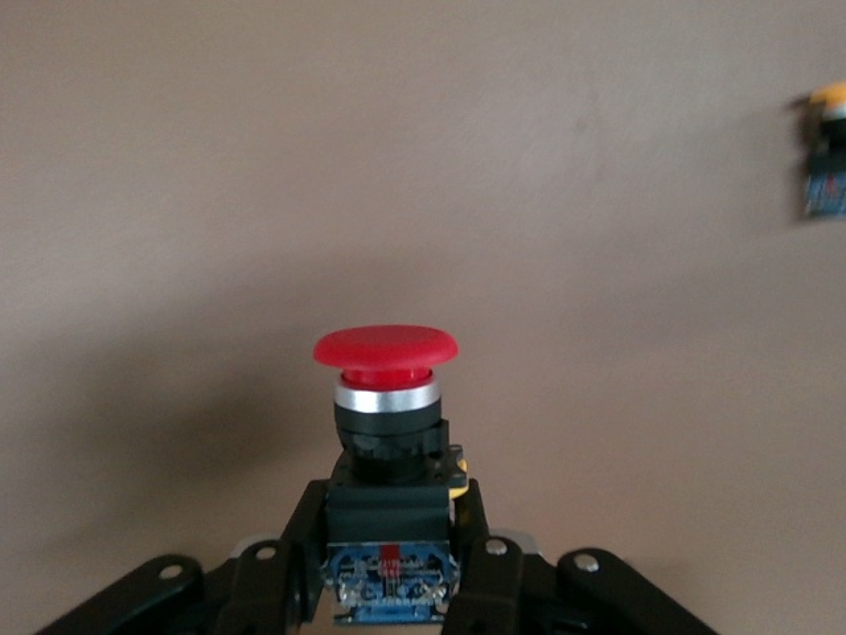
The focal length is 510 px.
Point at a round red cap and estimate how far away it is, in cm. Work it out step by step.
Pixel: (391, 356)
Opposite edges: (319, 361), (456, 354)
Size in the image = sqrt((456 - 319)^2 + (361 - 354)^2) = 137 px
Actual size: about 3.6 cm
Depth = focal length * actual size / size in the image = 510 * 3.6 / 137 = 13.4 cm
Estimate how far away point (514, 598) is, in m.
0.096
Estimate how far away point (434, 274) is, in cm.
33.7
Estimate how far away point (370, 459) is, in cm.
13.4
